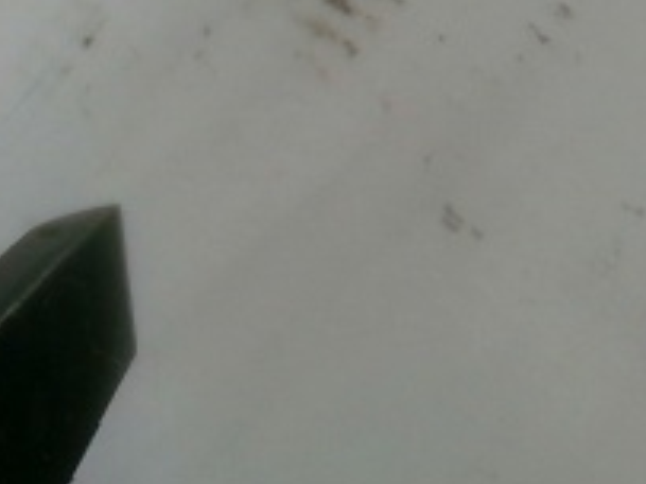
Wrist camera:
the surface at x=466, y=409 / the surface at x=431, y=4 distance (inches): 5
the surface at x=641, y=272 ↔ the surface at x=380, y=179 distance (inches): 4
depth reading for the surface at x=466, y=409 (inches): 9
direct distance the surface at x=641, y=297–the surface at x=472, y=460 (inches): 3
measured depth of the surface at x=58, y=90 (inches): 9
